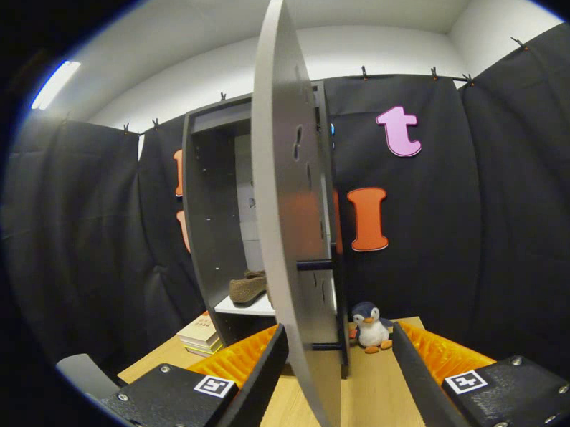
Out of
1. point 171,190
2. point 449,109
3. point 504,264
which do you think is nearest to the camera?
point 504,264

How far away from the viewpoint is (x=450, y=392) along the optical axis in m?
0.045

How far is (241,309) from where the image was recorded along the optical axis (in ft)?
1.845

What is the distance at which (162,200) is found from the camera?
125.3 centimetres

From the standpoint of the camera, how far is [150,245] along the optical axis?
4.060 ft

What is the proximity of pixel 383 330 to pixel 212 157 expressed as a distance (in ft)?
2.825

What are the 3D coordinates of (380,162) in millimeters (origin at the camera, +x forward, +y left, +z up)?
(938, -402, 260)

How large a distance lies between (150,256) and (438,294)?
5.167 feet

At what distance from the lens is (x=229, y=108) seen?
577 millimetres

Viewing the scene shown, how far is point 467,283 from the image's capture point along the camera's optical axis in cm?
80.8

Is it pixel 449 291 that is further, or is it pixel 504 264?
pixel 449 291

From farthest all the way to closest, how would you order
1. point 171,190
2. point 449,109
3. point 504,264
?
point 171,190, point 449,109, point 504,264

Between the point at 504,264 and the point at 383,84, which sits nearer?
the point at 504,264

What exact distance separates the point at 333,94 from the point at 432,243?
3.048 ft

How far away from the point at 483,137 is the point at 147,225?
1875 mm

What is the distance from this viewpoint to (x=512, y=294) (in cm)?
60.9

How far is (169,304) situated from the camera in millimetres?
1171

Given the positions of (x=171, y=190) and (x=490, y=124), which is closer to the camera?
(x=490, y=124)

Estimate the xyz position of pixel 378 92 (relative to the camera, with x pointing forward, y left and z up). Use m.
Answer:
(0.928, -0.408, 0.684)

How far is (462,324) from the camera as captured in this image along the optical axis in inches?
31.64

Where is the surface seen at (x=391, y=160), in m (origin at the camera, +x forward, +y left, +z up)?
(0.924, -0.448, 0.277)

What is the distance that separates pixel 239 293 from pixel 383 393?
20.56 inches

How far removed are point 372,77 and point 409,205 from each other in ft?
2.544
